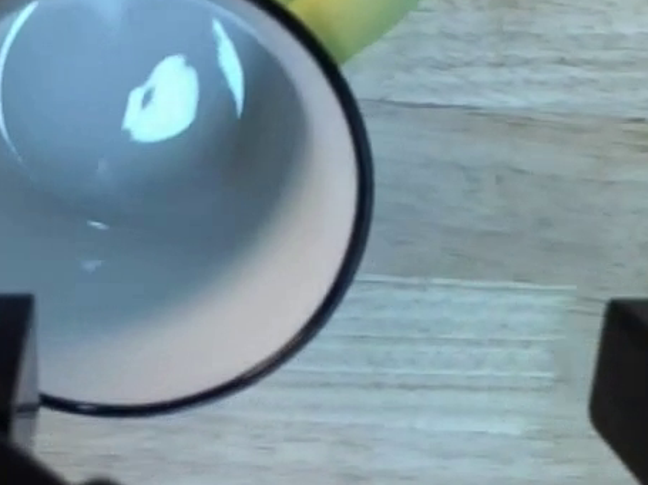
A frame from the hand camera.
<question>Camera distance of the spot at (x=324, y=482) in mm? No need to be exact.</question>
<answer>335</answer>
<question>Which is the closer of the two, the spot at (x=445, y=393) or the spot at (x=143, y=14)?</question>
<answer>spot at (x=143, y=14)</answer>
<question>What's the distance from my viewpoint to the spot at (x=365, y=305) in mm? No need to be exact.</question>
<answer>312</answer>
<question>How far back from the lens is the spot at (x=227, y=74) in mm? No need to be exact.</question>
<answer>259</answer>
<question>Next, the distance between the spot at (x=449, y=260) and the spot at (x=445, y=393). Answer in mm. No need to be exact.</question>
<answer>44</answer>
